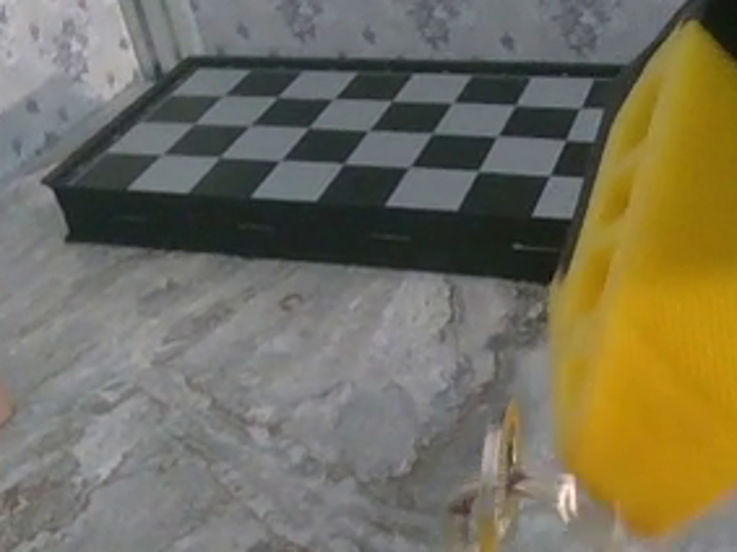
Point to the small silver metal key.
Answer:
(501, 493)

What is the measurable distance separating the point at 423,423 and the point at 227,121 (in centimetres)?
28.1

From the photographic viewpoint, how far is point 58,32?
0.814m

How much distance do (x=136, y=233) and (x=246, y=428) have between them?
0.188m

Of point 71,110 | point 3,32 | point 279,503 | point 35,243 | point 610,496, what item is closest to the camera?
point 610,496

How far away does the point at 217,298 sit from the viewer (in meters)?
0.571

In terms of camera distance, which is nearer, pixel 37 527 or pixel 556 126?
pixel 37 527

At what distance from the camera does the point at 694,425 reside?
112 millimetres

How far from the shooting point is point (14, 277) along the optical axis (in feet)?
2.041

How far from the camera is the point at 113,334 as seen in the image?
1.834 ft

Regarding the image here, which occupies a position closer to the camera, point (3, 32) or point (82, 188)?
point (82, 188)

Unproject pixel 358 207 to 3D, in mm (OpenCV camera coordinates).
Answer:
(-5, -36, 547)

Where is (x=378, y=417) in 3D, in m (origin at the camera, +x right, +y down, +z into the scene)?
(0.005, 0.065, 0.467)

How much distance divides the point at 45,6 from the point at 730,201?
762 mm

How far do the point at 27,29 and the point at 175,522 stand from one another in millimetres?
482

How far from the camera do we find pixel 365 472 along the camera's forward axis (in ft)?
1.446

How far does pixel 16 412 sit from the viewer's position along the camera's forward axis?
1.693 ft

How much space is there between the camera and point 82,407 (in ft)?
1.678
